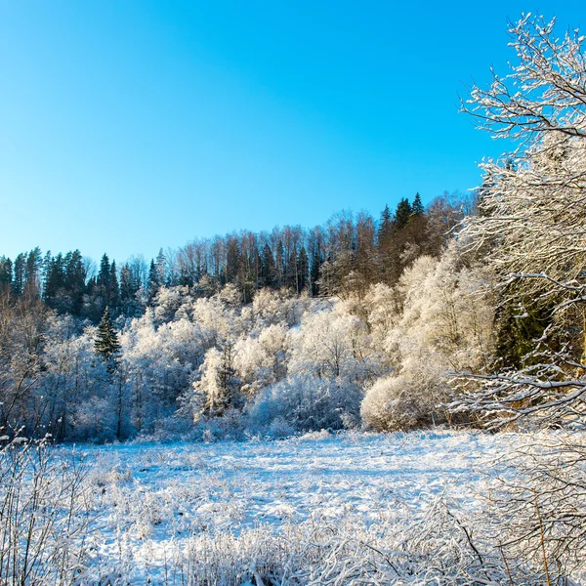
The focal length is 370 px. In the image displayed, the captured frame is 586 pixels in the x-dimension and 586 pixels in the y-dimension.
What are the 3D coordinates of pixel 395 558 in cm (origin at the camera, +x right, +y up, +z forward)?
(86, -224, 313)

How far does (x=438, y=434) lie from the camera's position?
16.9 metres

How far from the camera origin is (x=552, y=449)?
338 cm

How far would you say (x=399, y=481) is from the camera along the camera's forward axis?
9109mm

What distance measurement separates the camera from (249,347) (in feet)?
112

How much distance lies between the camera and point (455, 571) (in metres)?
3.07

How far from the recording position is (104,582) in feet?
13.6

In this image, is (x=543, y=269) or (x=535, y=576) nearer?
(x=535, y=576)

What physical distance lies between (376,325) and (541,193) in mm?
31339

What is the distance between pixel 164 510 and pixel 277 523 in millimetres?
2303

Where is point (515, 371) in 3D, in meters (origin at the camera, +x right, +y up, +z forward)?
(1.80, -0.64, 3.00)

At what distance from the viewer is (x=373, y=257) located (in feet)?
139

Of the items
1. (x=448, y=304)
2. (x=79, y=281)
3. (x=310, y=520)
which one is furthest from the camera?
(x=79, y=281)

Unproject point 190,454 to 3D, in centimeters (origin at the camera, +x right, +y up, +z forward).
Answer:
(-421, -667, 1529)

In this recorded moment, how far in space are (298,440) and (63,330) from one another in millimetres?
44922

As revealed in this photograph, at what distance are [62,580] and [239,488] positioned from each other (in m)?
6.58

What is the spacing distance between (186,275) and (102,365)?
4035cm

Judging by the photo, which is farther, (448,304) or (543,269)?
(448,304)

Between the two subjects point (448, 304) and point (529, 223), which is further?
point (448, 304)

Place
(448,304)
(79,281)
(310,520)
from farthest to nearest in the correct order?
1. (79,281)
2. (448,304)
3. (310,520)

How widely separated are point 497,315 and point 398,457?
10.8m

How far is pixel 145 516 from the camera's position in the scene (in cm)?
664

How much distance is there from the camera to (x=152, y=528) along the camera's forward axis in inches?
242
